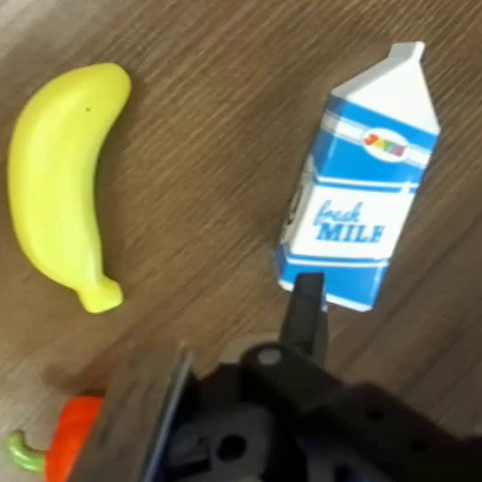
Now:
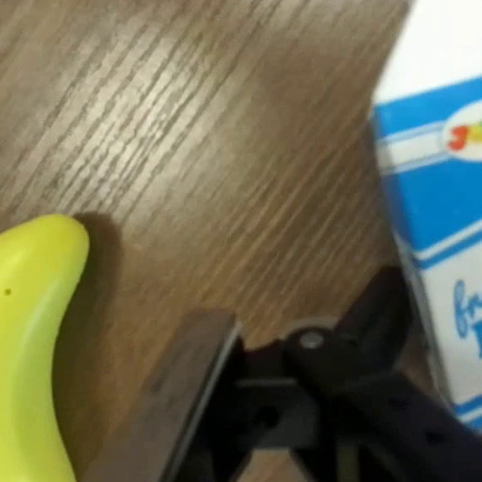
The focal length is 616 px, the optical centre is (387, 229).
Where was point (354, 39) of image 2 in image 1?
out of view
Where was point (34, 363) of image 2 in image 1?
[91, 157]
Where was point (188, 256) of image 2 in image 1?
[189, 108]
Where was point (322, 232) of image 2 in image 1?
[278, 110]
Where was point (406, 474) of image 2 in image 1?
on the gripper
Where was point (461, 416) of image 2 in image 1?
on the gripper
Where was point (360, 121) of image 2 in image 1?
[314, 46]
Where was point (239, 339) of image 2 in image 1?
on the gripper
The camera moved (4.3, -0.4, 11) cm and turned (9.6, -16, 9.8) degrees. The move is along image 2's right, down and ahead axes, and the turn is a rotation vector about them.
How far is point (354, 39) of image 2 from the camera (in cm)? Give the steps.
Same point in image 1: out of view, so can't triangulate
Depth ≈ 16.3 cm
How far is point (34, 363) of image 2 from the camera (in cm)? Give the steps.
Same point in image 1: (91, 157)
Lens distortion: small
With the camera's turn undone = (91, 157) rotated by (-9.6, 16, -9.8) degrees = (283, 295)
Parallax in x = 283 - 34 = 249 px
Pixels from centre = 283 - 387 = -104 px
Depth = (focal length × move right - pixels from centre × move ahead) / parallax = (616 × 4.3 - (-104) × 11) / 249 = (2648.8 - (-1144)) / 249 = 3792.8 / 249 = 15.2 cm
